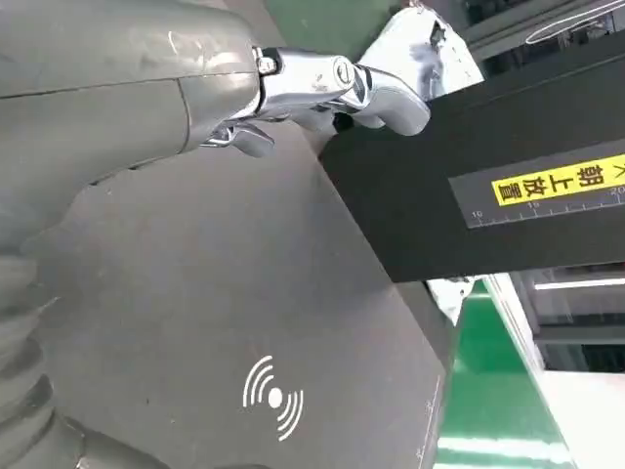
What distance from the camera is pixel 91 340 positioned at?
16.3 cm

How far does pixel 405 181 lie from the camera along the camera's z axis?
0.29m

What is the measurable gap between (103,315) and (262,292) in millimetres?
92

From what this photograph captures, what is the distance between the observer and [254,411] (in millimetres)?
222

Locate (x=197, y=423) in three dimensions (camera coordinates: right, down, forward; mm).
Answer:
(-53, 88, 194)

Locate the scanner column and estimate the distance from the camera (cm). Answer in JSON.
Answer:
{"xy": [535, 185], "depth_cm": 25.0}

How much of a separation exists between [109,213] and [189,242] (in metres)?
0.04

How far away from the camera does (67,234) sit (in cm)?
16.4

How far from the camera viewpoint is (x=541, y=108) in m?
0.22

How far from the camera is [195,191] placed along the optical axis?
0.712ft

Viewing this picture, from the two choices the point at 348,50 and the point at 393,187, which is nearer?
the point at 393,187

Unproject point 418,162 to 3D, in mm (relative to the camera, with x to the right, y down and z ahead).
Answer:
(70, -47, 275)

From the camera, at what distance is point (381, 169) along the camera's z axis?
29.1 centimetres

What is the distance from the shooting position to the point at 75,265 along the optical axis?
16.4 cm

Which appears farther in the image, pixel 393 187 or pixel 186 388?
pixel 393 187

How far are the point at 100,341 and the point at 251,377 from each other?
0.09 metres

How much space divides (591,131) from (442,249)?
12.7cm

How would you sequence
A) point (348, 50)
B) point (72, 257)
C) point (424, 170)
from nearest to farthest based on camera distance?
point (72, 257)
point (424, 170)
point (348, 50)
